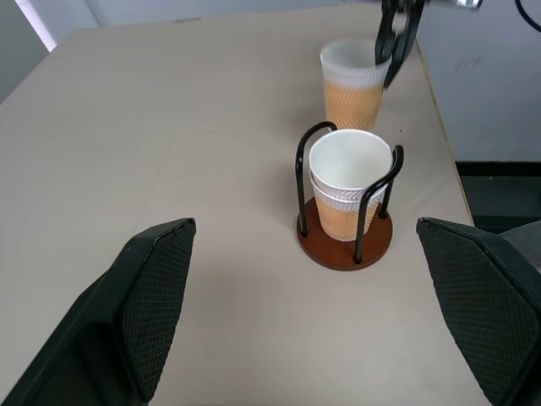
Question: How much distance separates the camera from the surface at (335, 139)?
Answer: 30.4 centimetres

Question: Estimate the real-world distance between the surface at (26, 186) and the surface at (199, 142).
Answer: 26.3 centimetres

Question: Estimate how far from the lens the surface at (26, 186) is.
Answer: 48.4 centimetres

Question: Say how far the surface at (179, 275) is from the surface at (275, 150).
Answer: 37.5 centimetres

